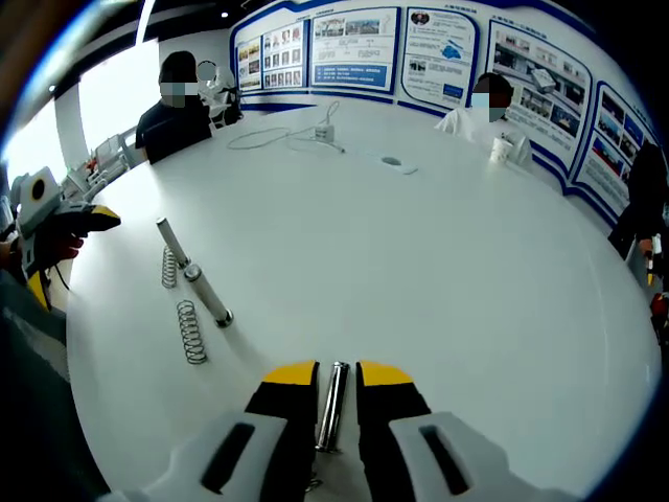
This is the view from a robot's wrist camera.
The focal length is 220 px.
how about point <266, 107>, is it farther than 6000 millimetres from the camera
Yes or no? Answer: No
In this image, is point <503, 344> over 80 millimetres away from the camera? Yes or no? Answer: Yes
Find the depth of point <166, 361>. Answer: 118 millimetres
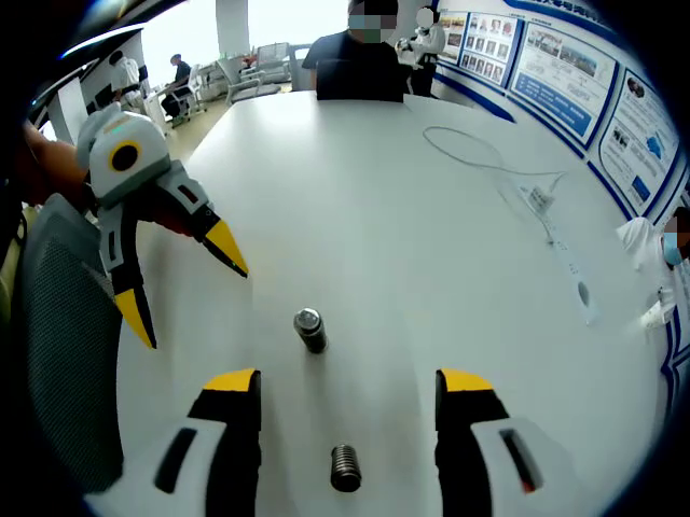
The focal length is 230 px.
how about point <247, 295>, is it farther than 400 millimetres from the camera
Yes or no? Answer: No
In this image, is point <292, 229> over 370 millimetres away from the camera? Yes or no? Answer: No
Find the depth of point <214, 264>. Answer: 192 millimetres
